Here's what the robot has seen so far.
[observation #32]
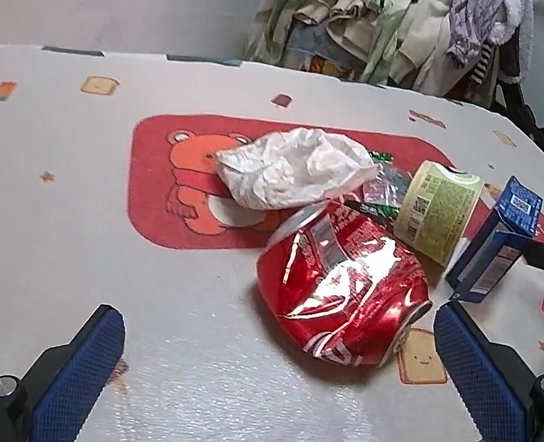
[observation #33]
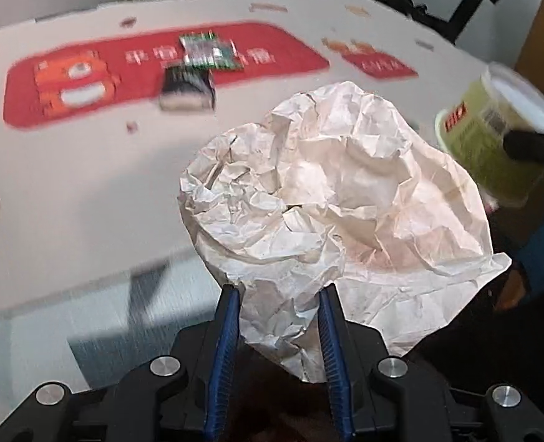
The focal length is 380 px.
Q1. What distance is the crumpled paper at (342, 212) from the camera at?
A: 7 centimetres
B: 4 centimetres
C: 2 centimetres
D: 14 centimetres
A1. D: 14 centimetres

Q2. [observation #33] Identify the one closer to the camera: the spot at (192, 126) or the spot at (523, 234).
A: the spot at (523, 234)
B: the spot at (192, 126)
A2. B: the spot at (192, 126)

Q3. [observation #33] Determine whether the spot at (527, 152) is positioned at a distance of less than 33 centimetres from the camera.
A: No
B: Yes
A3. B: Yes

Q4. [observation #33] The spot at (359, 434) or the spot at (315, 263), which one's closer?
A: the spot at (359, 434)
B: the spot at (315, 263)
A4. A: the spot at (359, 434)

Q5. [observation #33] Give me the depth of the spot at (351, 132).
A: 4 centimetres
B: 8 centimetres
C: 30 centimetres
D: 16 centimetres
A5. D: 16 centimetres

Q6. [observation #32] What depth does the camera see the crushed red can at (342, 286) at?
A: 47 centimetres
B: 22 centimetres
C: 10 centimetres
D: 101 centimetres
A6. B: 22 centimetres

